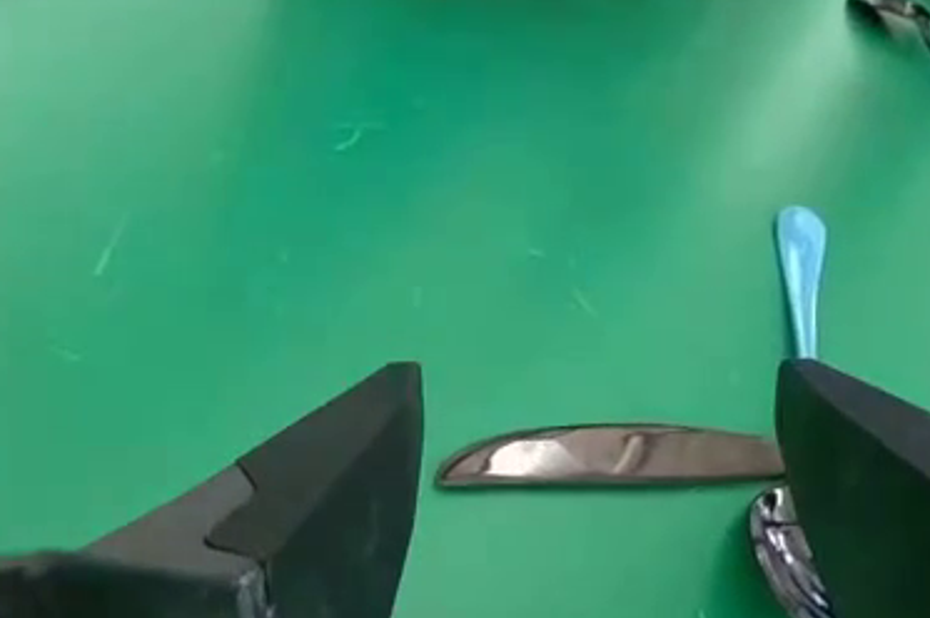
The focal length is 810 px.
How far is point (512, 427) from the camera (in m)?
0.23
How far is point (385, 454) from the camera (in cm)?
8.8
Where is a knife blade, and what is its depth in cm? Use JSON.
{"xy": [602, 459], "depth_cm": 22.6}
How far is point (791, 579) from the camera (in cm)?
19.8
